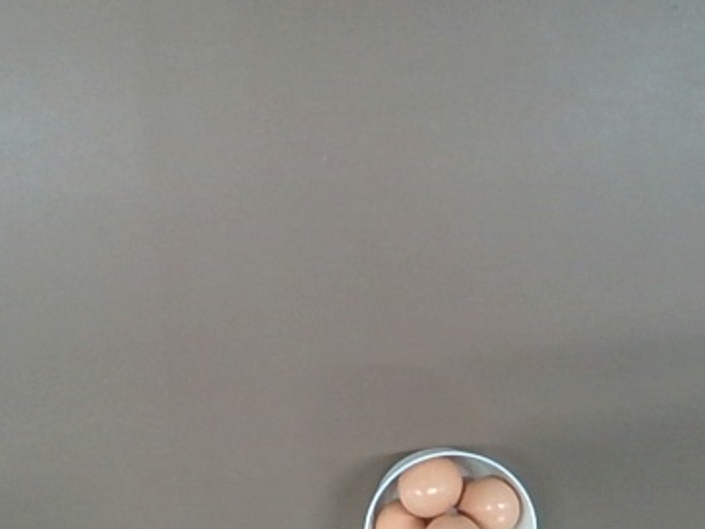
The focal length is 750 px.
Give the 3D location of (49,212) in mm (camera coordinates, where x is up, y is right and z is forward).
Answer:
(38, -218, 523)

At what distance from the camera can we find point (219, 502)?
21.52 inches

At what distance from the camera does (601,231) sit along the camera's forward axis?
0.555 meters

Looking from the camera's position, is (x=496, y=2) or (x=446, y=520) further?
(x=496, y=2)

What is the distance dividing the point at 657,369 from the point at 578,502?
0.376 ft

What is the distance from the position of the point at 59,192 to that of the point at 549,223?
1.154ft

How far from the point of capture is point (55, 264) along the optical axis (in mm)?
526

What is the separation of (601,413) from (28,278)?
431 millimetres

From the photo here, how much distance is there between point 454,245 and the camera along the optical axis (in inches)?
21.55

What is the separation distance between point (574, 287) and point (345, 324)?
0.167 metres

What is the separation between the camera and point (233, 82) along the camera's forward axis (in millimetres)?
527

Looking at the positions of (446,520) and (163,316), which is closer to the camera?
(446,520)

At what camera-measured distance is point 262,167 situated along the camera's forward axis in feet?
1.748

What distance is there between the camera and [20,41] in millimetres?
513

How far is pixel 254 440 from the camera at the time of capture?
0.546 metres

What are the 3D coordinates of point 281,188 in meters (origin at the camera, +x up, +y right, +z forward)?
(0.054, -0.051, 0.535)

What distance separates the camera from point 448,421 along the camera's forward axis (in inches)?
21.87

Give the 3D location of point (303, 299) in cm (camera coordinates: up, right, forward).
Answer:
(-2.5, -3.6, 54.2)

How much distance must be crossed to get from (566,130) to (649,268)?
0.117m

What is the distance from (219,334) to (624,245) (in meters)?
0.299

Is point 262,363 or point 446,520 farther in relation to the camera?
point 262,363
